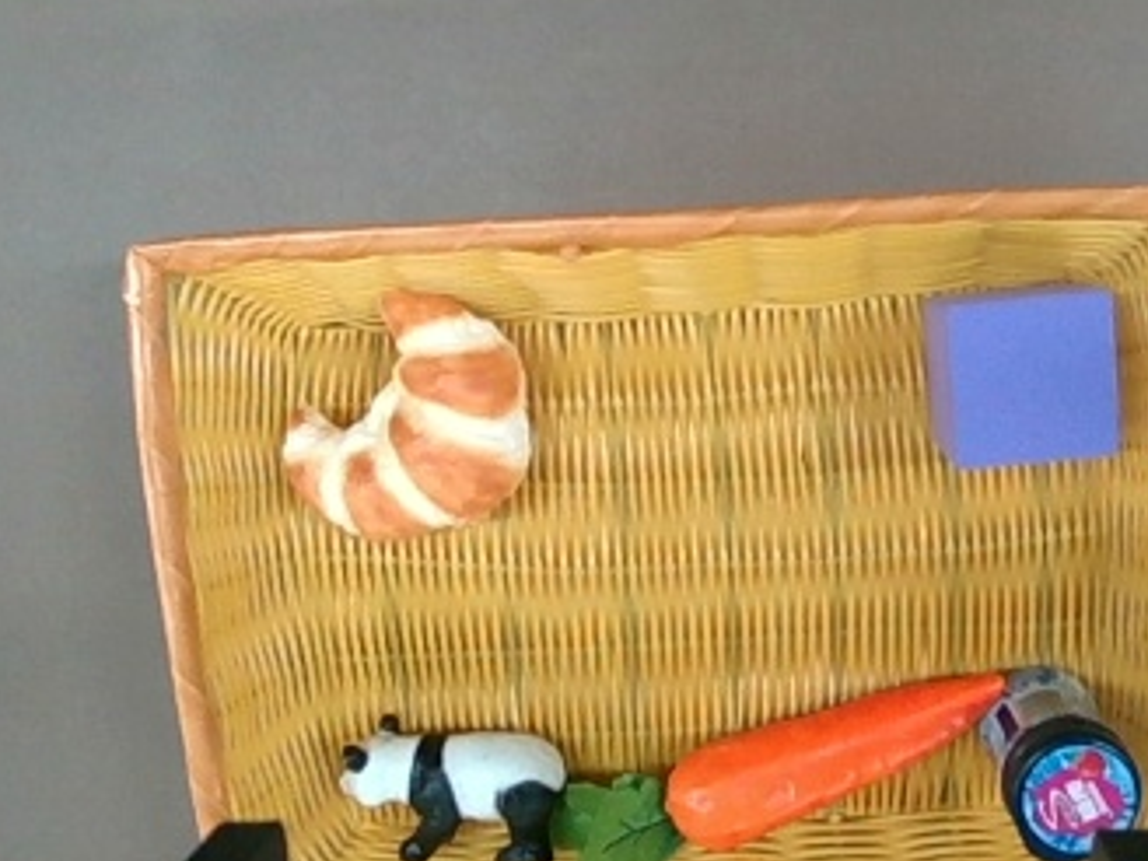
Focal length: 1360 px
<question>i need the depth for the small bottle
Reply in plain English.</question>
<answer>It's roughly 0.478 m from the lens.</answer>
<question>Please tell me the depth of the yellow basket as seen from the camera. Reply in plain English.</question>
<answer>0.557 m, roughly.</answer>
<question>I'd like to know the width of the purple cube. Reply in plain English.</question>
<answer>0.068 m or so.</answer>
